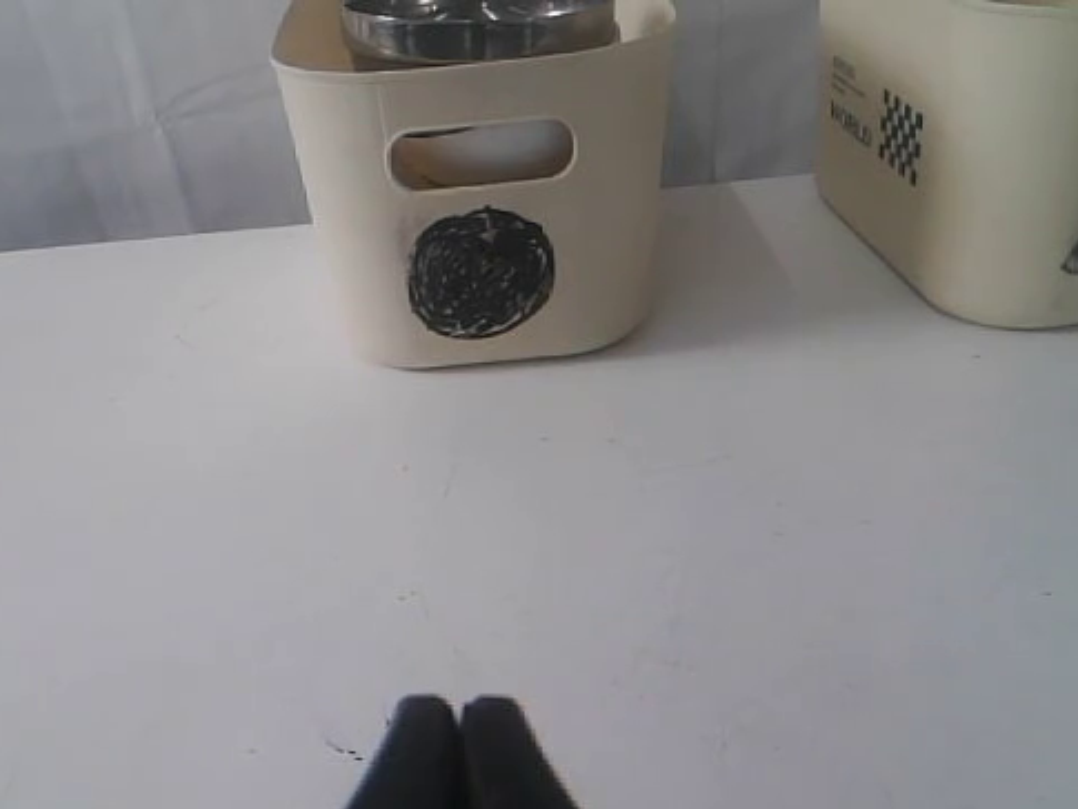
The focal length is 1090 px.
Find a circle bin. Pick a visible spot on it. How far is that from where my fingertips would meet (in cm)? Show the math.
Where the fingertips would meet: at (458, 775), depth: about 12.0 cm
Circle bin: at (494, 261), depth: about 48.6 cm
Forward = object depth - fingertip depth = 48.6 - 12.0 = 36.6 cm
Right of the fingertips: about 2.1 cm
Down from the fingertips: about -13.1 cm
Total distance = sqrt(forward^2 + right^2 + down^2) = sqrt(36.6^2 + 2.1^2 + (-13.1)^2) = 38.9 cm
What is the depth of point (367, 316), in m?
0.513
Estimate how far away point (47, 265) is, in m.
0.695
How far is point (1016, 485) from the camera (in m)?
0.414
